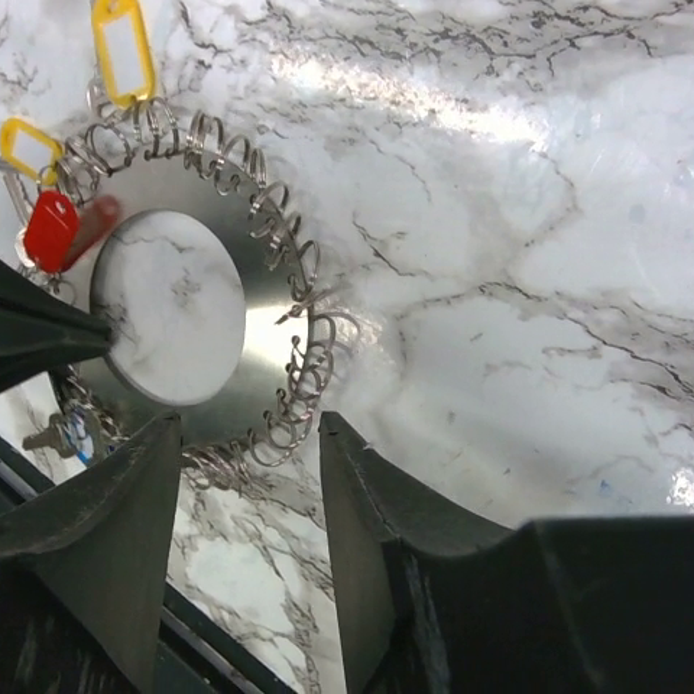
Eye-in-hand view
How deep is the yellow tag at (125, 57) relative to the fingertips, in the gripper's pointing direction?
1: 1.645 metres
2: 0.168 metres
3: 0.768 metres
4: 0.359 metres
2
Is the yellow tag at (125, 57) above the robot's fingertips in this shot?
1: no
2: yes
2
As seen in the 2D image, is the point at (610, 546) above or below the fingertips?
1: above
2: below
2
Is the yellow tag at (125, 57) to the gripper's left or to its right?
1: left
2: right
1
